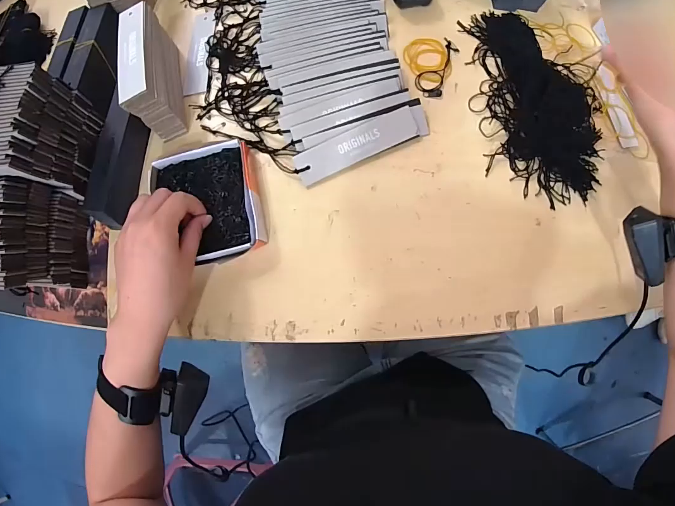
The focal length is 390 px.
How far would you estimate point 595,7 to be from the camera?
1.267ft

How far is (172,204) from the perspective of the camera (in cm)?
30.1

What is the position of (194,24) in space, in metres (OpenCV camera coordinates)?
(-0.194, -0.278, 0.406)

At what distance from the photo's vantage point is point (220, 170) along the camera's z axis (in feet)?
1.168

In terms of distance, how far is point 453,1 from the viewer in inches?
15.60

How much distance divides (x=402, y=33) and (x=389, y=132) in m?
0.139

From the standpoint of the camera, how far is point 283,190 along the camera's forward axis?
37.4 cm

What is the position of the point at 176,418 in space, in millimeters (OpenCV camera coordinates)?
(-154, 153, 316)

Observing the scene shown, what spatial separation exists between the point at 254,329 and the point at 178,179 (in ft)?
0.535

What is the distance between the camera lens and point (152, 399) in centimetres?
29.3

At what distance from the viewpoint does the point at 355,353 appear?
553 mm

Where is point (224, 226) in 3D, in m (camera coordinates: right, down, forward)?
(-0.107, -0.023, 0.352)

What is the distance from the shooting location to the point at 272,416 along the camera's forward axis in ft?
1.644

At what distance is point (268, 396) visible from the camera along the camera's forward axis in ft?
1.663

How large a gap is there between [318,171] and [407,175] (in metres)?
0.088

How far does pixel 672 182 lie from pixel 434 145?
0.234 metres
